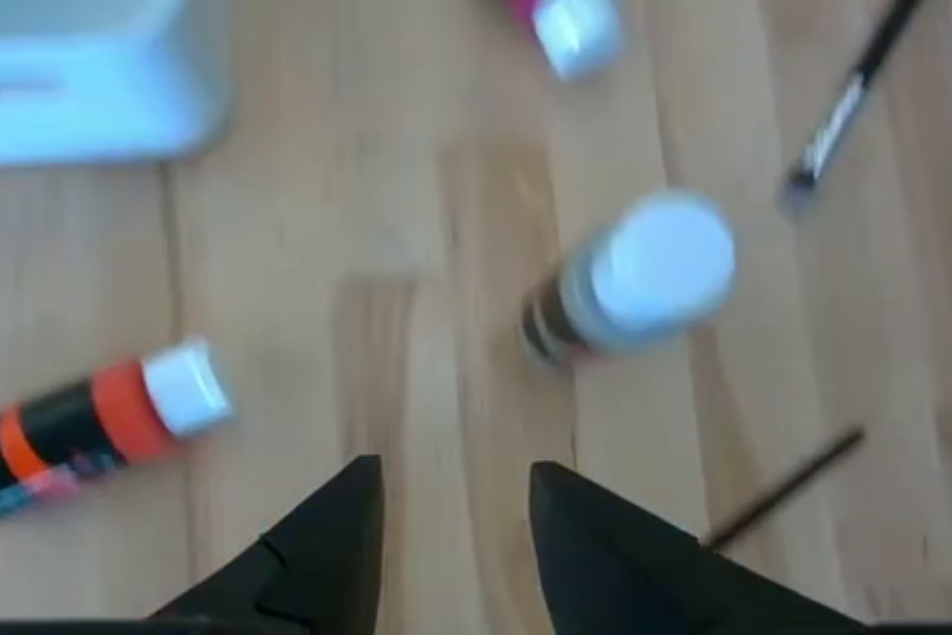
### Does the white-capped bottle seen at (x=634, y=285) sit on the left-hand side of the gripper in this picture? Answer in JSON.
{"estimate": false}

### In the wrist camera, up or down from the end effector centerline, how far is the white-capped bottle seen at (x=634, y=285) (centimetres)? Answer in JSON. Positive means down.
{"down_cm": -2.4}

